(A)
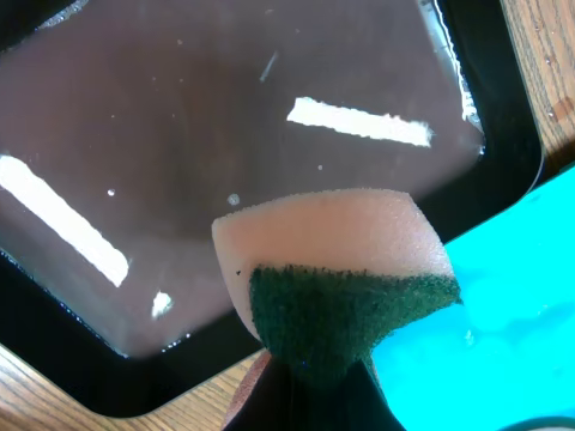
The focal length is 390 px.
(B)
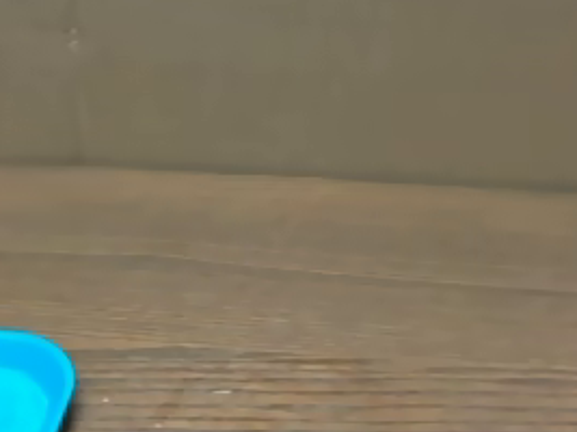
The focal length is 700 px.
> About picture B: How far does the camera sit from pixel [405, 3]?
Looks like 0.543 meters.
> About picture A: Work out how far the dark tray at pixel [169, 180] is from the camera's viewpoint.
0.207 meters or so.
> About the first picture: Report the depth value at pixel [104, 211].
It's roughly 0.210 meters from the lens.
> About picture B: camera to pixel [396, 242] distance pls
Maybe 0.527 meters.
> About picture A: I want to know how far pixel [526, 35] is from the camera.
It's about 0.199 meters away.
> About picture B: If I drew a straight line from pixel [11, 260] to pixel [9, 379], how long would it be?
Best guess: 0.130 meters.
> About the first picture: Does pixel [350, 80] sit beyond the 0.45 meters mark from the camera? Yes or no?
no
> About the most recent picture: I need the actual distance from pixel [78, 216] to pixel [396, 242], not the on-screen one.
I get 0.245 meters.
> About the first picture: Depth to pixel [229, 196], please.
I'd estimate 0.214 meters.
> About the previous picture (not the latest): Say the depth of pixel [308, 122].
0.203 meters from the camera.
